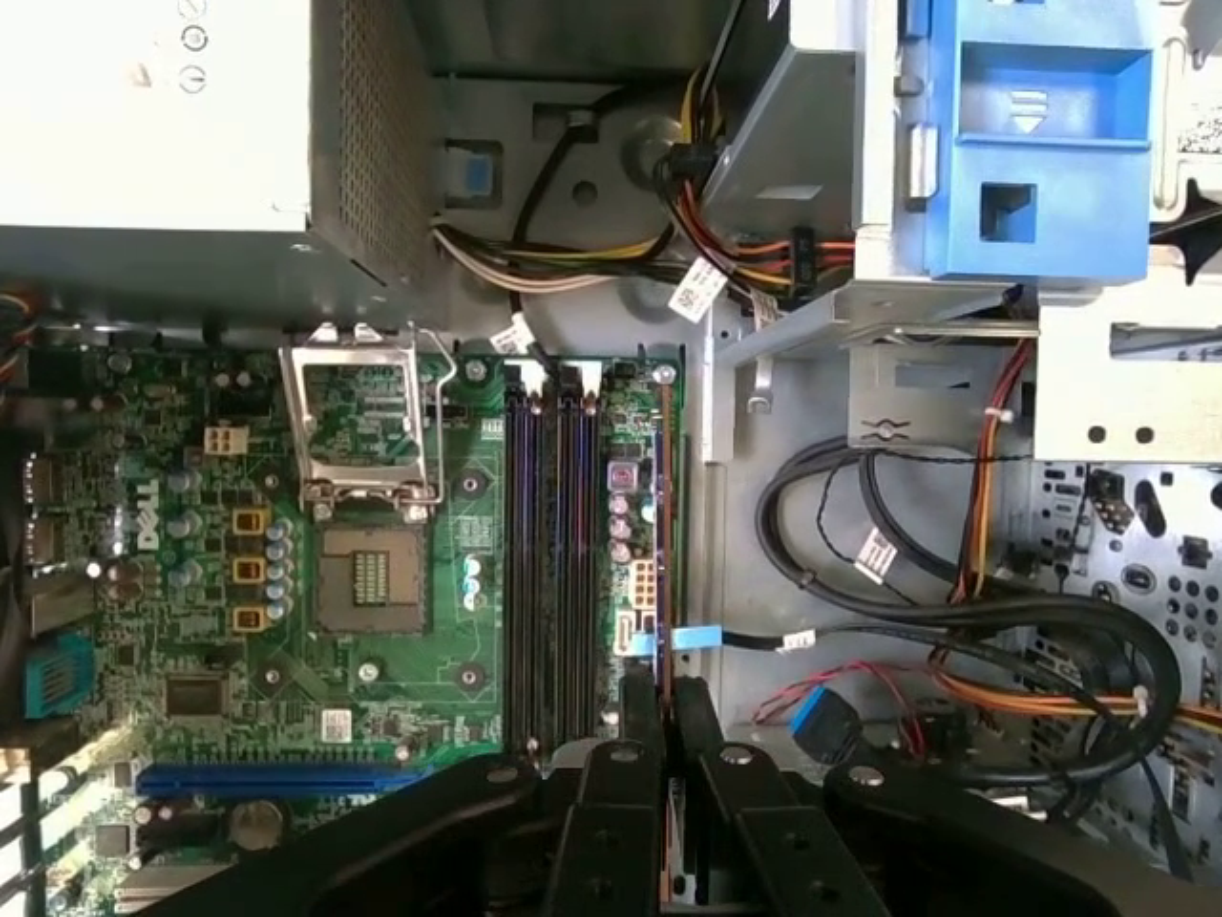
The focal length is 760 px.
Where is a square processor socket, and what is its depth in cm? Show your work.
Location: (371, 568)
Opposite edges: (317, 579), (422, 579)
Size in the image = 422 − 317 = 105 px
Real size ≈ 4.0 cm
Distance = focal length × real size ÷ size in the image = 760 × 4.0 ÷ 105 = 29.0 cm
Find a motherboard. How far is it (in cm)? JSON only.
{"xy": [329, 574], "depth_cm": 28.5}
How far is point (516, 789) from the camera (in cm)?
10.3
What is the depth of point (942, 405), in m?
0.253
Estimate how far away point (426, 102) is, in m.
0.255
